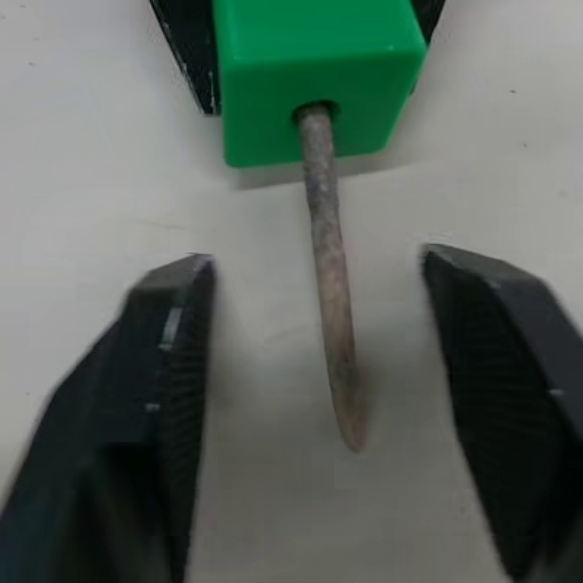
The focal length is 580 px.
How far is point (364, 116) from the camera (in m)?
0.10
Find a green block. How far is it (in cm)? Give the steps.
Pixel: (312, 3)
Edges: (217, 42), (418, 26)
Span in the image = √((418 − 217)² + (42 − 26)²) = 202 px
Physical span ≈ 3.0 cm
Distance = focal length × physical span / span in the image = 580 × 3.0 / 202 = 8.6 cm
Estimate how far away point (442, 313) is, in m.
0.09
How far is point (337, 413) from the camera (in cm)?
9.0
